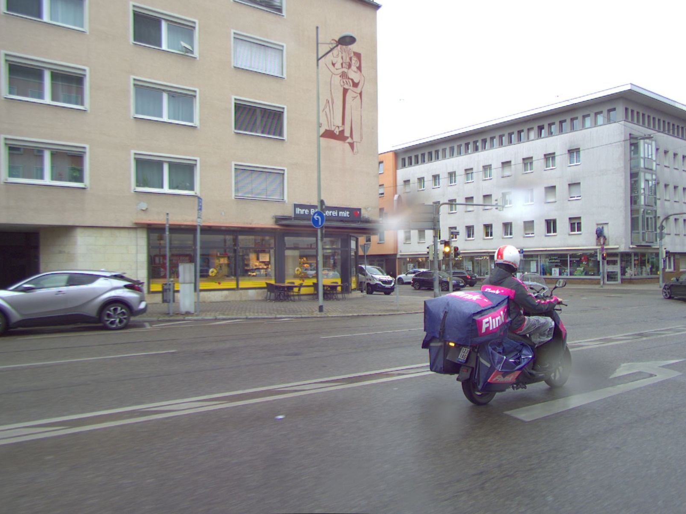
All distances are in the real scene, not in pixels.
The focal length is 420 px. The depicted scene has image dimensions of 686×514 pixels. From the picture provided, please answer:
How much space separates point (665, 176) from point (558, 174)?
1034cm

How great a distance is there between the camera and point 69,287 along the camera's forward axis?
33.4 feet

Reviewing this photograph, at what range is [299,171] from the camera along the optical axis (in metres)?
20.2

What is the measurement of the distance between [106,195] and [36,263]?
11.7ft

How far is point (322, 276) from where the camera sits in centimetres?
2089

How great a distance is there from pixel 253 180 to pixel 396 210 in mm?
7588

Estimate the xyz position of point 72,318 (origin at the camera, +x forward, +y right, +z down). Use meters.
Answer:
(10.16, -6.71, 1.47)

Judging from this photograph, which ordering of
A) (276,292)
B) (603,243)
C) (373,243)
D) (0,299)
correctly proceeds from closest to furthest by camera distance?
(0,299)
(276,292)
(603,243)
(373,243)

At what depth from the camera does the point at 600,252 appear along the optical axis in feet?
115

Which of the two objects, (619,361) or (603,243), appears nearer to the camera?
(619,361)

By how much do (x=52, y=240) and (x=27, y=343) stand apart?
29.0ft

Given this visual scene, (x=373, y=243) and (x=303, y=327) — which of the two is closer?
(x=303, y=327)

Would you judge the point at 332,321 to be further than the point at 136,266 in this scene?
No

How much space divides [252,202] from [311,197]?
3.05 meters

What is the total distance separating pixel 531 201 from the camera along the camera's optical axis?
41007mm

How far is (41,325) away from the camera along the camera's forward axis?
1104 cm

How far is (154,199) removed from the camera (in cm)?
1658

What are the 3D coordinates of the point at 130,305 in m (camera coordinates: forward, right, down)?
(10.86, -5.59, 1.22)

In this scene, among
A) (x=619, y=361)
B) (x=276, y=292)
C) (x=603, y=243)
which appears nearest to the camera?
(x=619, y=361)

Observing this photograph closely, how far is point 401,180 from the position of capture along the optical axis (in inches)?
2040

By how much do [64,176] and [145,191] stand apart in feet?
9.21

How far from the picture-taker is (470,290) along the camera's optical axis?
4361 mm

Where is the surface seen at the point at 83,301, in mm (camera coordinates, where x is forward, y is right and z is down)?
(10283, -6491, 1065)
